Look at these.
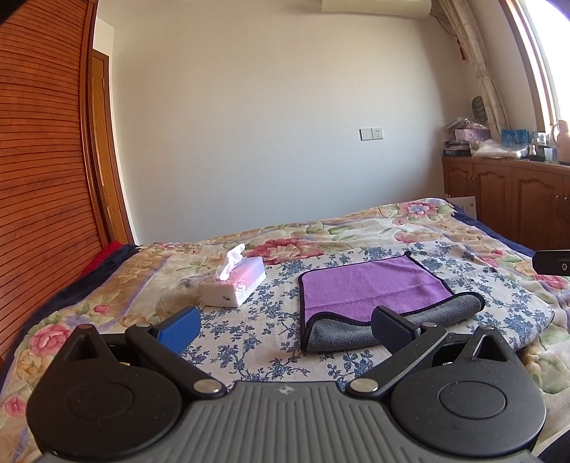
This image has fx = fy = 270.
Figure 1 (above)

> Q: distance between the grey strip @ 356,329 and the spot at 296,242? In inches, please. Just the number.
22.8
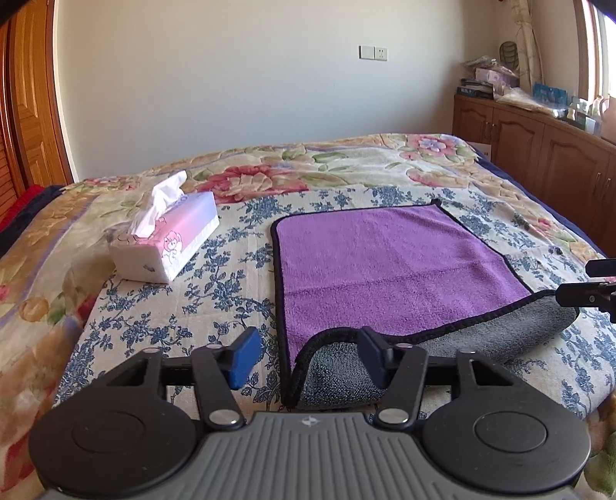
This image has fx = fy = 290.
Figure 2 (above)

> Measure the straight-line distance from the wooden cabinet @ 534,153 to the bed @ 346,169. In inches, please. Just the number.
38.5
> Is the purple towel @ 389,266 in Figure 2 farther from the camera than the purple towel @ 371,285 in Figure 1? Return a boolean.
false
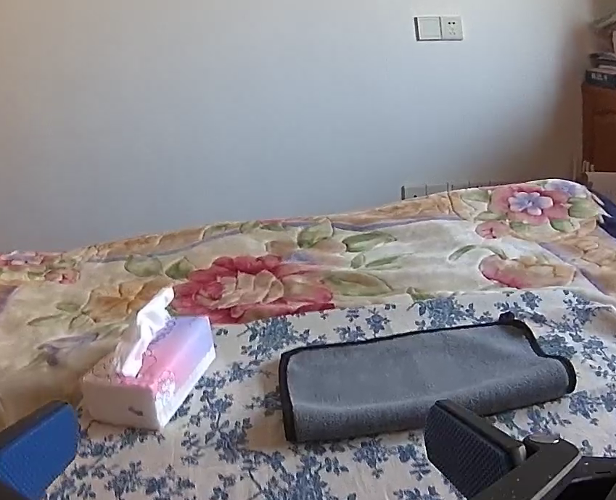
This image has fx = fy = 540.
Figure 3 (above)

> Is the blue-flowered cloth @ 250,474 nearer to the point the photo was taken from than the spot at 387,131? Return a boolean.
true
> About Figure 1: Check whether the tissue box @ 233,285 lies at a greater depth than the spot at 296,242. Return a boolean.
false
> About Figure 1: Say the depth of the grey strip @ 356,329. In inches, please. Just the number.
13.4
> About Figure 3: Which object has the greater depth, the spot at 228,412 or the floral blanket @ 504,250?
floral blanket @ 504,250
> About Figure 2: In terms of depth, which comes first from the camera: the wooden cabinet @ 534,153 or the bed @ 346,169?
bed
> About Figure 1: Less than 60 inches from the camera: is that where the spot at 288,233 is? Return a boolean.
true
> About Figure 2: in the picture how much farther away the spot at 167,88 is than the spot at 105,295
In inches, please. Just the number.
33.4
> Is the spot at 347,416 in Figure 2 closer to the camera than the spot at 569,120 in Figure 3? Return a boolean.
true
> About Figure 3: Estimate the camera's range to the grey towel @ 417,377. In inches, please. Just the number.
20.2
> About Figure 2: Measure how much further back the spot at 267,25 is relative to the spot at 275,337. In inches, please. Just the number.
31.7
